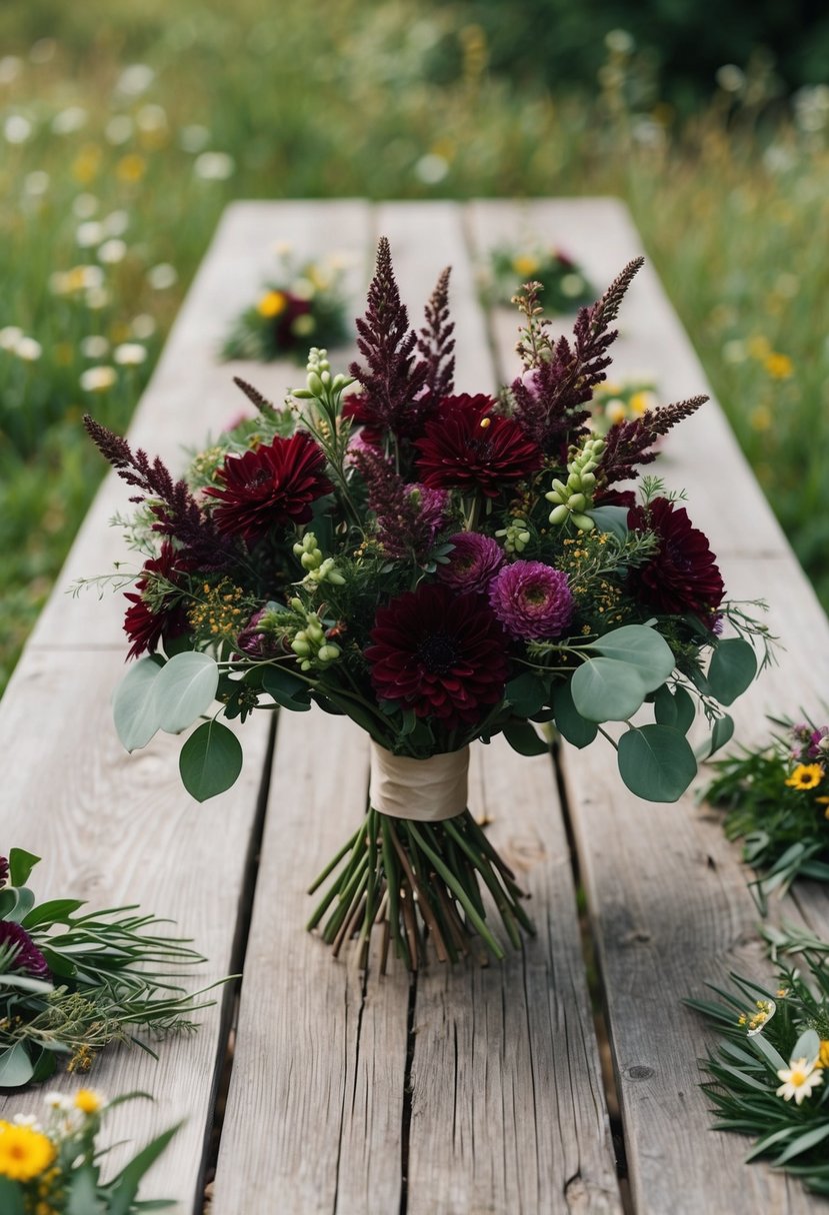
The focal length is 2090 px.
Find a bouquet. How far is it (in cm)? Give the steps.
Location: (432, 601)
Edge pixels: (130, 610), (723, 591)
Span in the image = sqrt((723 - 130)^2 + (610 - 591)^2) = 593 px
Actual span: about 33.8 cm
Depth = focal length * actual span / span in the image = 2090 * 33.8 / 593 = 119.1 cm
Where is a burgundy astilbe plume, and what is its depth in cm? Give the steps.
Location: (388, 354)
Edge pixels: (381, 237), (395, 434)
Span in the image = sqrt((395 - 381)^2 + (434 - 237)^2) = 197 px
Actual span: about 11.4 cm
Depth = focal length * actual span / span in the image = 2090 * 11.4 / 197 = 120.9 cm
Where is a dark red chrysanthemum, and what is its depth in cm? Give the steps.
Location: (439, 655)
Edge pixels: (378, 608), (497, 701)
Span in the image = sqrt((497 - 378)^2 + (701 - 608)^2) = 151 px
Actual span: about 8.3 cm
Depth = focal length * actual span / span in the image = 2090 * 8.3 / 151 = 114.9 cm
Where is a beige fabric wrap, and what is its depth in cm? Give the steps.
Location: (418, 785)
Edge pixels: (371, 782), (466, 787)
Span in the image = sqrt((466 - 371)^2 + (787 - 782)^2) = 95 px
Actual span: about 5.7 cm
Depth = focal length * actual span / span in the image = 2090 * 5.7 / 95 = 125.4 cm
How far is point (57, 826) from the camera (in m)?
1.453
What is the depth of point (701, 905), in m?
1.397
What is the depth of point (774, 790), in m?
1.455
